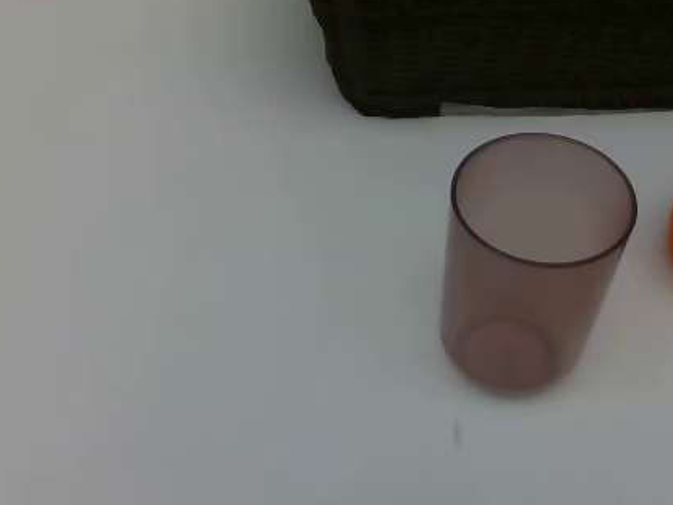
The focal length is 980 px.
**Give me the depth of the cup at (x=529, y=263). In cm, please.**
35.3 centimeters.

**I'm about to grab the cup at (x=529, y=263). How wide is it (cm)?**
6.6 centimeters.

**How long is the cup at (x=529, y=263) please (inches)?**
4.3 inches.

